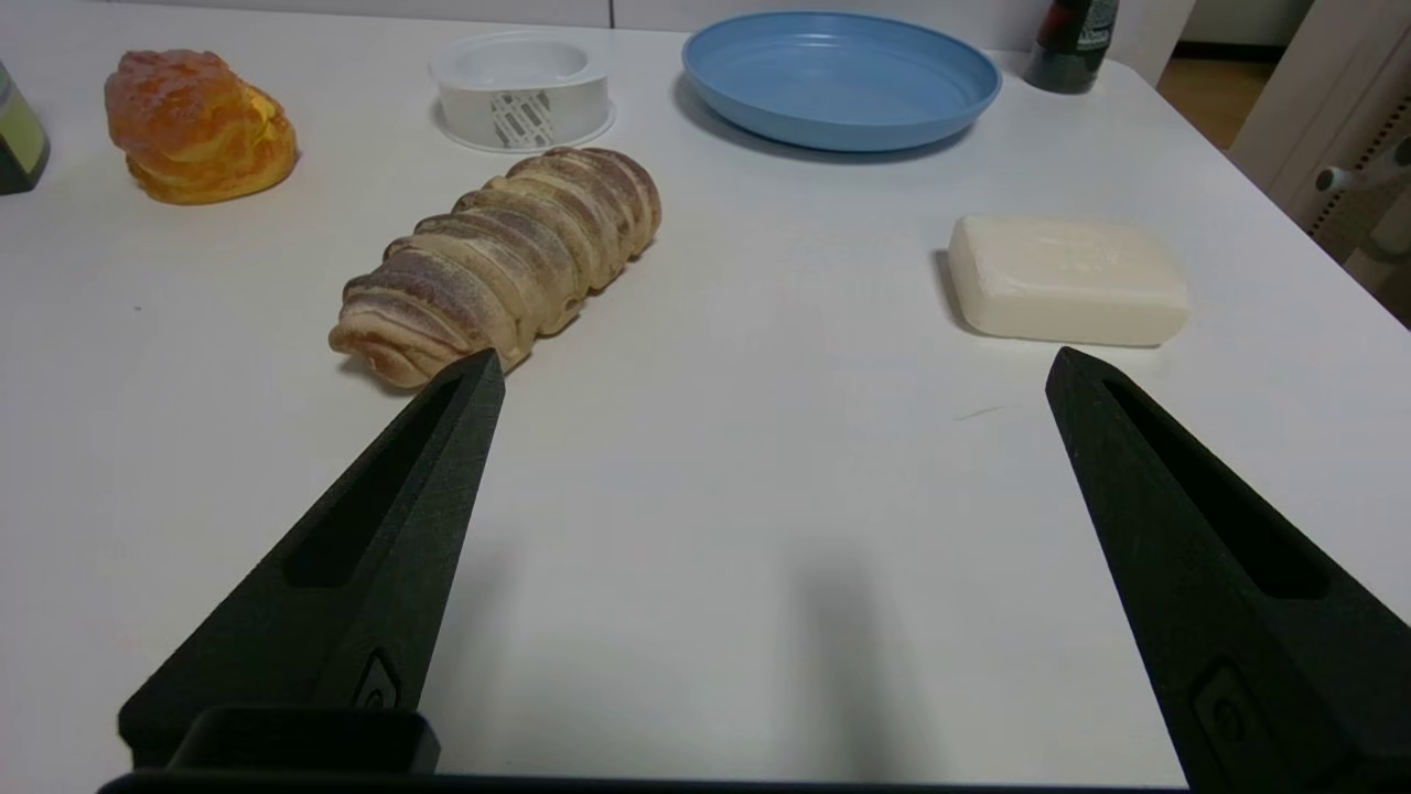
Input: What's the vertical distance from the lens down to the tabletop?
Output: 7.2 inches
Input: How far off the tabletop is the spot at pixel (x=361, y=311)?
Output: 1.3 inches
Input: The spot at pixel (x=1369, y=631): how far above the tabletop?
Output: 4.8 inches
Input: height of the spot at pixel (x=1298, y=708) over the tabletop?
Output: 4.8 inches
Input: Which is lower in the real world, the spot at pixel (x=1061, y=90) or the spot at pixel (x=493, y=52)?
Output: the spot at pixel (x=1061, y=90)
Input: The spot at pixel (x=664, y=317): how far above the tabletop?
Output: 0.0 inches
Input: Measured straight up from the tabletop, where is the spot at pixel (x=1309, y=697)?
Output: 4.8 inches
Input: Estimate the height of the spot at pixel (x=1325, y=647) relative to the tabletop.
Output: 4.8 inches
